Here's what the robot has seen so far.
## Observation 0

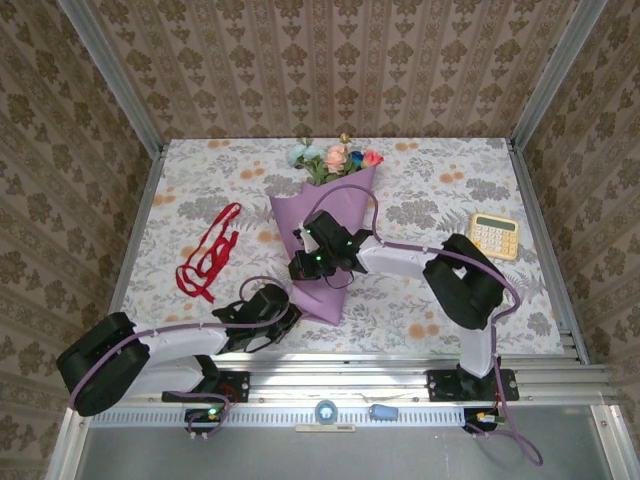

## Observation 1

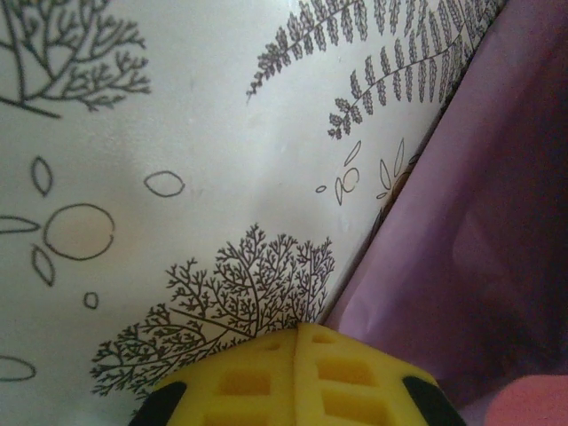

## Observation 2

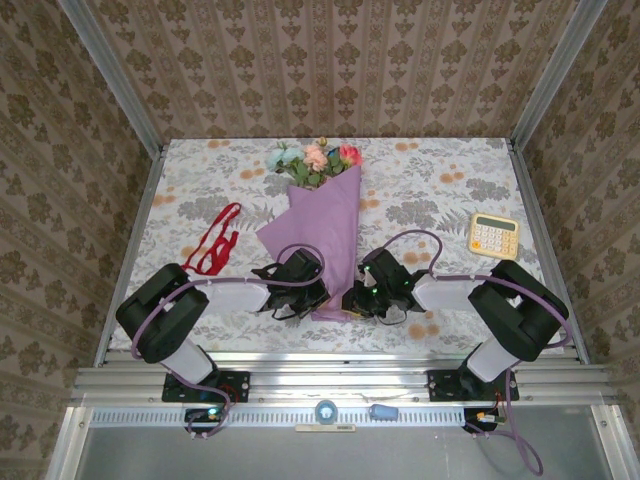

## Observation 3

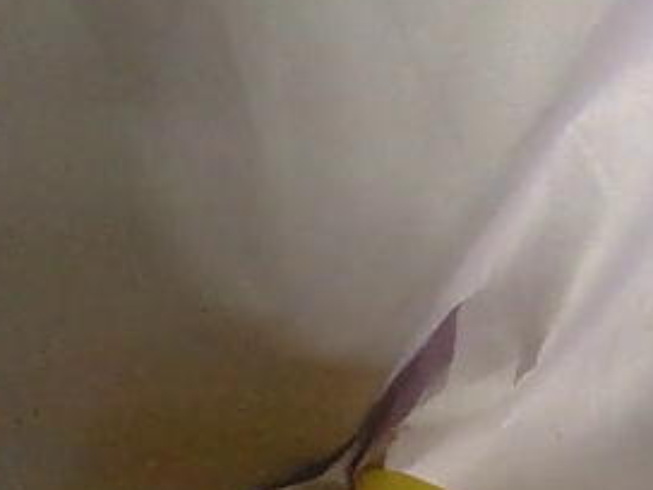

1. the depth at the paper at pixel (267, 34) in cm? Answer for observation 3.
6.3
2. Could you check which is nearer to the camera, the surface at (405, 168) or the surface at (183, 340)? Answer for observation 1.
surface at (183, 340)
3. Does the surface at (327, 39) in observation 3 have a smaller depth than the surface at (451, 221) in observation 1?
Yes.
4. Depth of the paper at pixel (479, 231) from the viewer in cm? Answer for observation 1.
10.8
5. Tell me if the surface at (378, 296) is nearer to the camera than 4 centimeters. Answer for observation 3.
No.
